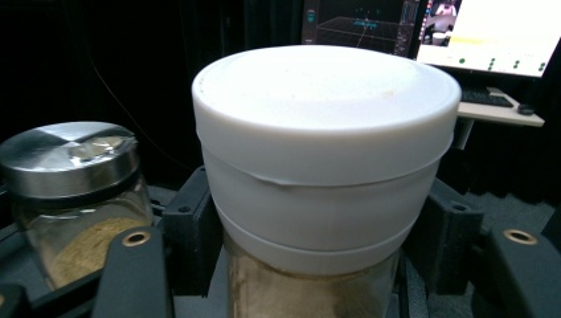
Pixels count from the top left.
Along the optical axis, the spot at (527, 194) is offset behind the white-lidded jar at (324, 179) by 182 centimetres.
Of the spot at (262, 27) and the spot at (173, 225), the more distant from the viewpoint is the spot at (262, 27).
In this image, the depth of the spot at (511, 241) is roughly 6 centimetres.
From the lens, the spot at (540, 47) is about 145 centimetres away.
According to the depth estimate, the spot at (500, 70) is 155 centimetres from the camera.
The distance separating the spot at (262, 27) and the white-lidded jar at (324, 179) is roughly 195 centimetres.
